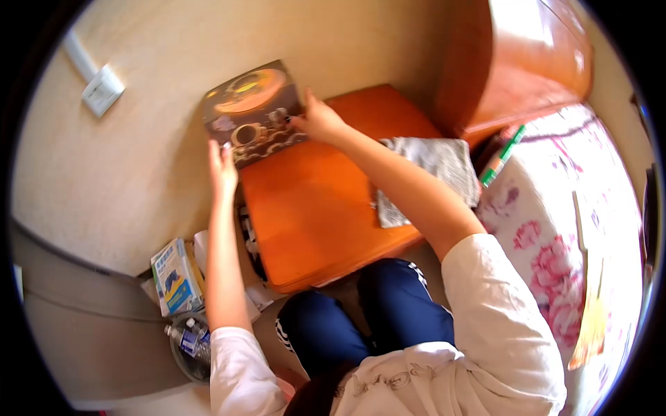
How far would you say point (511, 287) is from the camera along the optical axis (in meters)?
0.138

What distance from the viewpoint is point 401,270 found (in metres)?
0.436

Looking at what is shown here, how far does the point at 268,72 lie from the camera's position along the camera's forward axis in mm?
322

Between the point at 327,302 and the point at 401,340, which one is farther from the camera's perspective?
the point at 327,302

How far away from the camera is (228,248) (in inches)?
12.61

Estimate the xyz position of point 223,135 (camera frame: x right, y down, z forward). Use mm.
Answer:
(-202, -149, 328)

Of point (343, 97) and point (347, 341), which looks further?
point (343, 97)

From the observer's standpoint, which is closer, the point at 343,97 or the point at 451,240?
the point at 451,240

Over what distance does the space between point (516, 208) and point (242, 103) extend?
0.606m

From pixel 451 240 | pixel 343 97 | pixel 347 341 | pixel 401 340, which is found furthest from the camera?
pixel 343 97

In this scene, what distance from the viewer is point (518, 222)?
0.362m

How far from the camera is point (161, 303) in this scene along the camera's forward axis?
584 mm

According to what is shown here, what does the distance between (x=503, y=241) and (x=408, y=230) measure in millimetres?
304

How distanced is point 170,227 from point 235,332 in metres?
0.685

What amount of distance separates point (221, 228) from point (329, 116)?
25.3cm

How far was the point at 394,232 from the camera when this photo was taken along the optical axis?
0.339 m

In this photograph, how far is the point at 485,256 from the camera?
174mm

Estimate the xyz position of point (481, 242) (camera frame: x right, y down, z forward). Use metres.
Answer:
(0.156, 0.027, 0.187)

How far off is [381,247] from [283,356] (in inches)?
26.76

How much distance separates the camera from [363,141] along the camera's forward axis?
277 millimetres

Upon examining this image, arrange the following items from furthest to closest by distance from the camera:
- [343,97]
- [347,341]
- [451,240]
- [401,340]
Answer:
1. [343,97]
2. [347,341]
3. [401,340]
4. [451,240]

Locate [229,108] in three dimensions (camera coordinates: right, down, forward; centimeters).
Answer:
(-17.6, -18.2, 28.9)

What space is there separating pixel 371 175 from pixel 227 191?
0.242 meters
